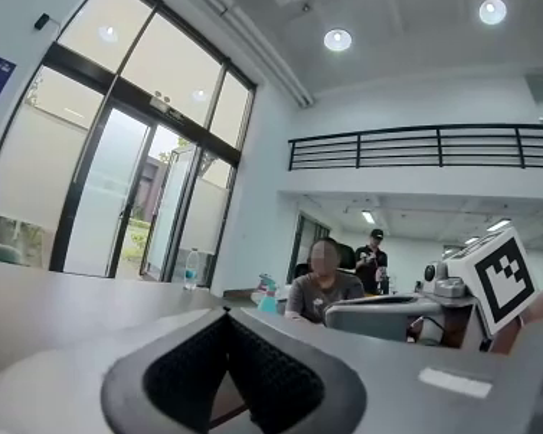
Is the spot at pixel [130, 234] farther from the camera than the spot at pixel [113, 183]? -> yes
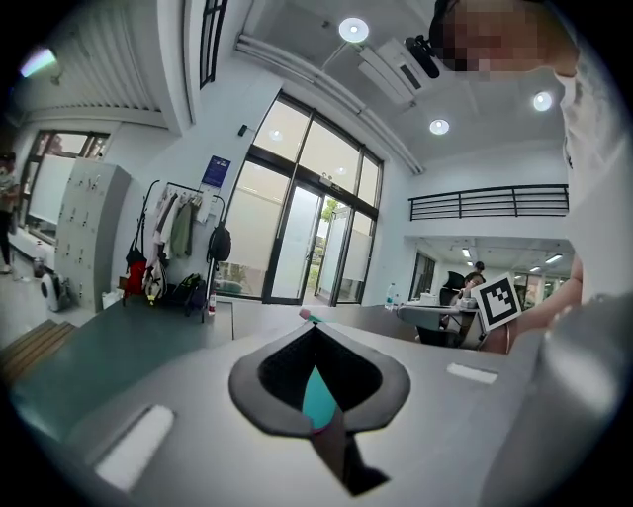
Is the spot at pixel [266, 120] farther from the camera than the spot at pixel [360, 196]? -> no
